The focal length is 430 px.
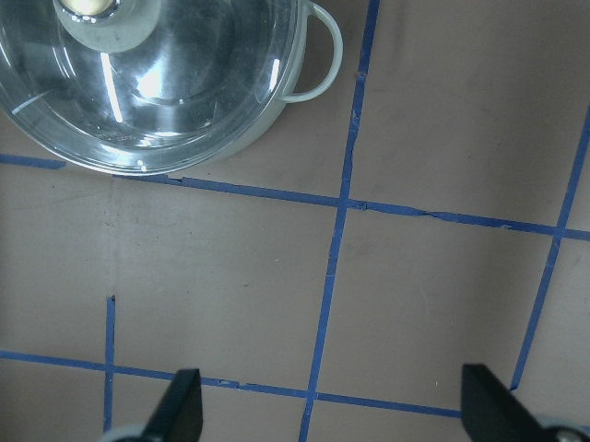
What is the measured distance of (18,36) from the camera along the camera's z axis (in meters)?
0.319

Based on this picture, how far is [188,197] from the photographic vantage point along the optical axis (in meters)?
0.466

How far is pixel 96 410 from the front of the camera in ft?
1.744

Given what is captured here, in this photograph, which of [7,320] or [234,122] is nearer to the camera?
[234,122]

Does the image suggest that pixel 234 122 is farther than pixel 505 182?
No

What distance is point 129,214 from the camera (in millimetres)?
473

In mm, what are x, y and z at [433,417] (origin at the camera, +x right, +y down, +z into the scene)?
(167, 240, 521)

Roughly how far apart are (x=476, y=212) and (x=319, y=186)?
0.171 metres

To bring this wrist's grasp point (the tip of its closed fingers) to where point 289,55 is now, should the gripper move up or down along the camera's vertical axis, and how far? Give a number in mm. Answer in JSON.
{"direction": "up", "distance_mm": 177}

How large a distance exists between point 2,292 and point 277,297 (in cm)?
32.2

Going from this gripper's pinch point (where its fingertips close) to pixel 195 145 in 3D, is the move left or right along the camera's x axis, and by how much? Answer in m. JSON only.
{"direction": "left", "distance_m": 0.089}

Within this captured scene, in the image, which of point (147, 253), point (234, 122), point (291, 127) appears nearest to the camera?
point (234, 122)

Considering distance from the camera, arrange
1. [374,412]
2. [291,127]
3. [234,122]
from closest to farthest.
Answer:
[234,122] → [291,127] → [374,412]

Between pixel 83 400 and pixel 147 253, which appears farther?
pixel 83 400

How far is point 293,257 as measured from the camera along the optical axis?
47.9 cm

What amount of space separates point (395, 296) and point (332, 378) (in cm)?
12.6

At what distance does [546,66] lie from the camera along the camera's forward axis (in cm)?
42.6

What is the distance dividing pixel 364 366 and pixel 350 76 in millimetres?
327

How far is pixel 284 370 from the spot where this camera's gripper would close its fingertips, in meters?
0.373

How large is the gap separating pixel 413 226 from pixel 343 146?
11.6 centimetres

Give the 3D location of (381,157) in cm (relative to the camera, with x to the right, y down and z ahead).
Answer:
(8.9, -6.7, 45.1)

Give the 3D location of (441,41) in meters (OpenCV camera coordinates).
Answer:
(0.143, -0.177, 0.423)

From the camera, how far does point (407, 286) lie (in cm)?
48.3

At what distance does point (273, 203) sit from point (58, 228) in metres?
0.243

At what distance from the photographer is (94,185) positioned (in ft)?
1.530

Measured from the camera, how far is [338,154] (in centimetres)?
45.2

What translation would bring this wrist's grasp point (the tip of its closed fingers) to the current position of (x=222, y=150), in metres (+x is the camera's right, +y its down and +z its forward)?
(-0.068, -0.111, 0.162)
